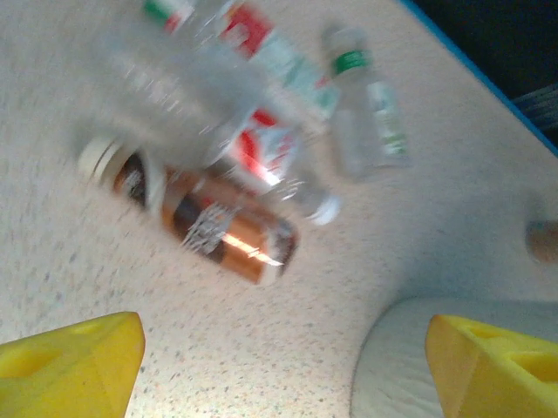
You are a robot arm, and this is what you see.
- How long does the amber brown-labelled bottle at 218,222 measure from end to end? Report lengths in inches. Digits only.
= 6.3
- Tell me the width of the amber brown-labelled bottle at 218,222 in the real world. Report lengths in inches. Digits only.
= 2.0
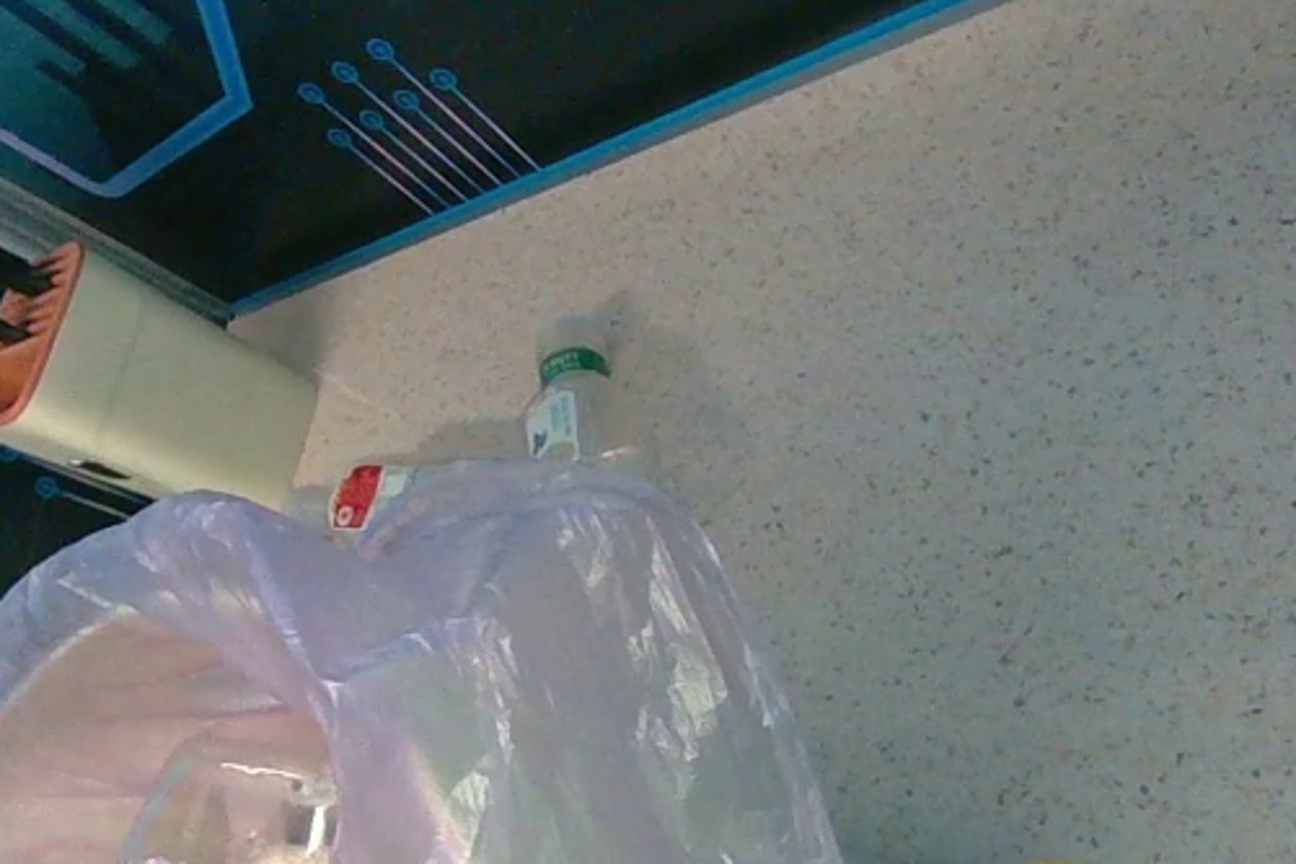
- How long does the knife block at 128,391 measure from end to end? Report lengths in inches. Digits only.
= 7.9
- Tell me the width of the knife block at 128,391 in the real world. Report lengths in inches. Digits only.
= 5.3
